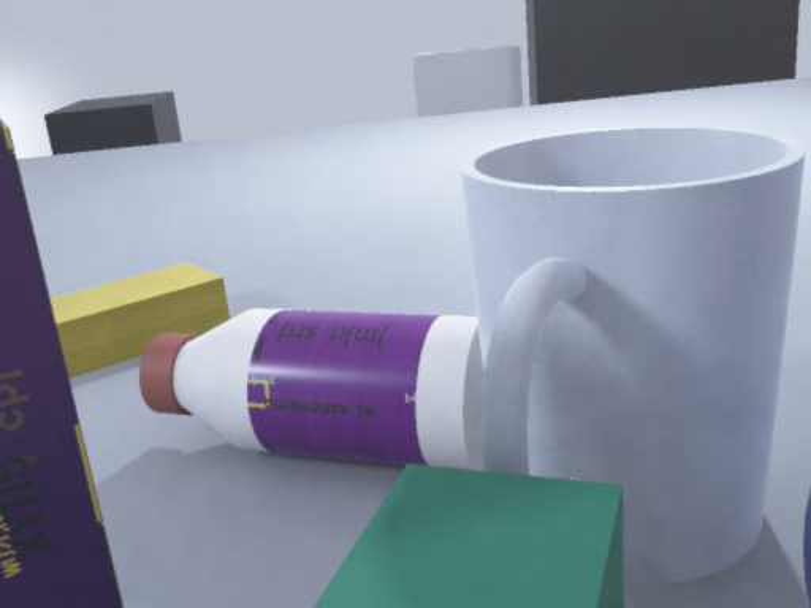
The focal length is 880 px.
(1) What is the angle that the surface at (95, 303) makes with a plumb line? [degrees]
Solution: 89 deg
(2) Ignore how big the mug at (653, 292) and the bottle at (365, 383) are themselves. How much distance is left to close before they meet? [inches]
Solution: 0.3 inches
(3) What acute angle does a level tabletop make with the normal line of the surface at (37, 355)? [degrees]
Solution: 0 deg
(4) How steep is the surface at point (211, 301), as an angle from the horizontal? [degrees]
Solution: 90 deg
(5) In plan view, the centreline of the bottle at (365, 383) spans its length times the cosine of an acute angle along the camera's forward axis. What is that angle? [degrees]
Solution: 69 deg
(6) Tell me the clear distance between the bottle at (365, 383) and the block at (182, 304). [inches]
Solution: 3.2 inches
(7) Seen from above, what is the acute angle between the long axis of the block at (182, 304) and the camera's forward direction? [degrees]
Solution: 54 deg
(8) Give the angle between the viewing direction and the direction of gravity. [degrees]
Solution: 71 deg
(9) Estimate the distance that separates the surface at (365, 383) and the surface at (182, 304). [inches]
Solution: 7.1 inches
